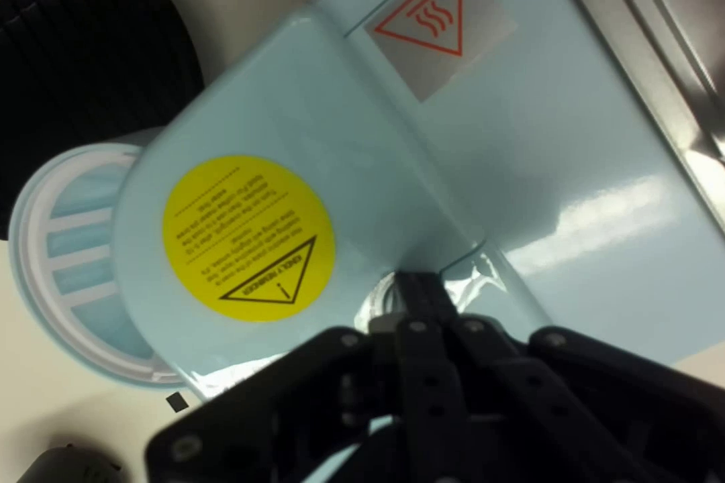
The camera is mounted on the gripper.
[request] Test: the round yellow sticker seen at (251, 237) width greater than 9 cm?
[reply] nope
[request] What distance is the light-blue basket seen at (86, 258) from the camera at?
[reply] 23.5 cm
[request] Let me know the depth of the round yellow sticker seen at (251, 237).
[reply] 17.7 cm
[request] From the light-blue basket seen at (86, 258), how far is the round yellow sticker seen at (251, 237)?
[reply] 10.5 cm
